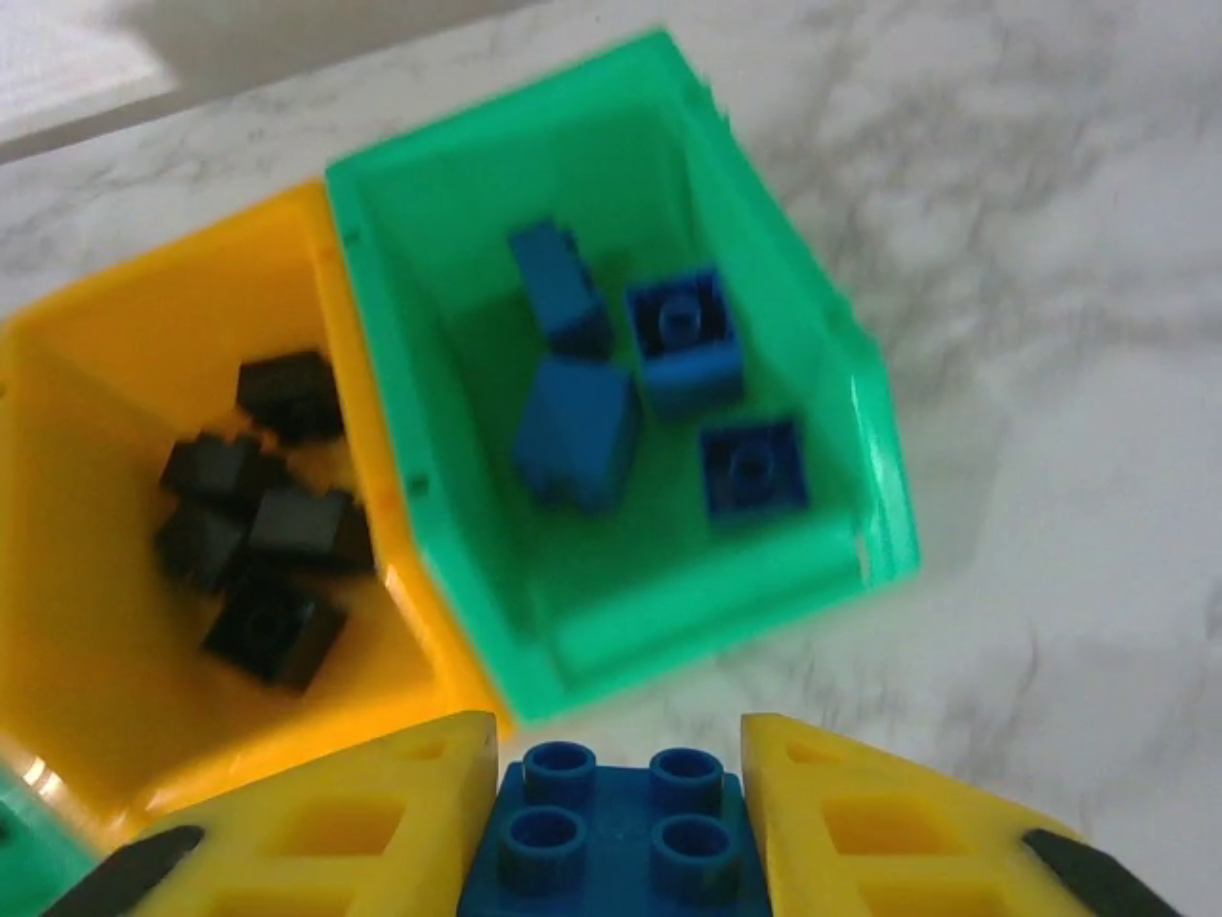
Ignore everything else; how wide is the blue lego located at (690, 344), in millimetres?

~31 millimetres

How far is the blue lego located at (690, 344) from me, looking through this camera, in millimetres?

~233 millimetres

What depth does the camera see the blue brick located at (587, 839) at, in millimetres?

~80 millimetres

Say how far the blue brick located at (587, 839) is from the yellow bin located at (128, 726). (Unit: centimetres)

~20.0 centimetres

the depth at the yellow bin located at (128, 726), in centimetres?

~21.9 centimetres

